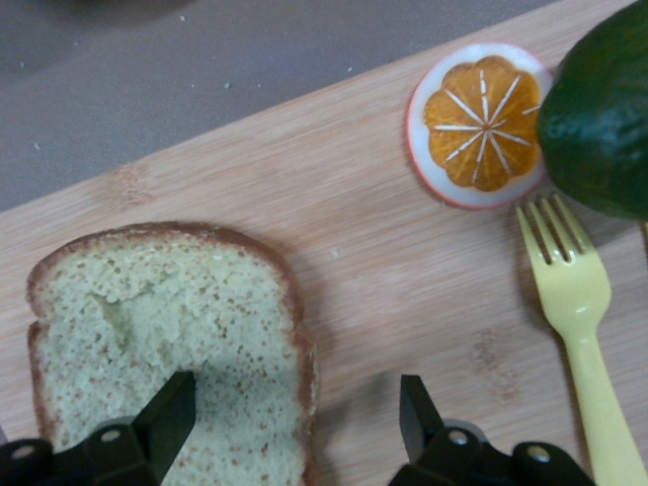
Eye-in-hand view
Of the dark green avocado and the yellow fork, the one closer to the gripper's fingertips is the yellow fork.
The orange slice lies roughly 12.9 cm from the fingertips.
